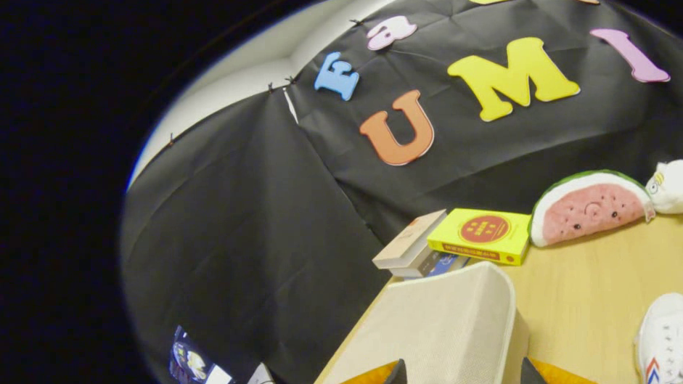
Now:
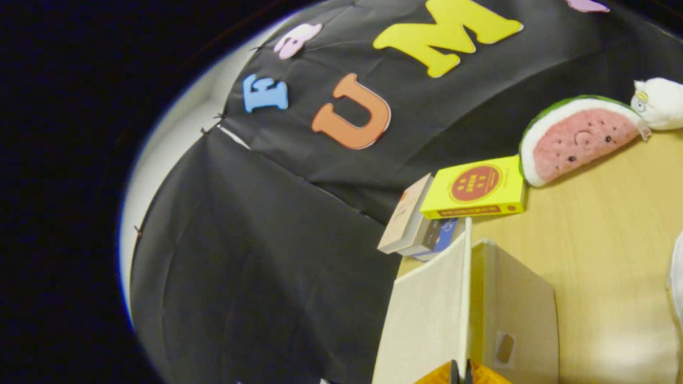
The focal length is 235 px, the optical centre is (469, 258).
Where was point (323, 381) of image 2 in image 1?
[262, 365]
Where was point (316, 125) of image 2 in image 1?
[364, 128]
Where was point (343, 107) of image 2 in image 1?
[395, 120]
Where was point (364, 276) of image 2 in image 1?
[345, 283]
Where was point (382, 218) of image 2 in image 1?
[383, 236]
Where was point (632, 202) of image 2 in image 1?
[619, 272]
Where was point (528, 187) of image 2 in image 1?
[530, 245]
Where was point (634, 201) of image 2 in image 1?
[621, 271]
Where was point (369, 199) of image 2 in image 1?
[379, 216]
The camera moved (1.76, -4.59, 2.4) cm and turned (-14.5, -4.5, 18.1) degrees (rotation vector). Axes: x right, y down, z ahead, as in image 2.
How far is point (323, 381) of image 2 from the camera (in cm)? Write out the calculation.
Same point in image 1: (262, 365)
Lens distortion: too large to triangulate
Estimated depth ~ 79.8 cm
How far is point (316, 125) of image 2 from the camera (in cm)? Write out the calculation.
Same point in image 1: (364, 128)
Lens distortion: too large to triangulate
Estimated depth ~ 63.0 cm
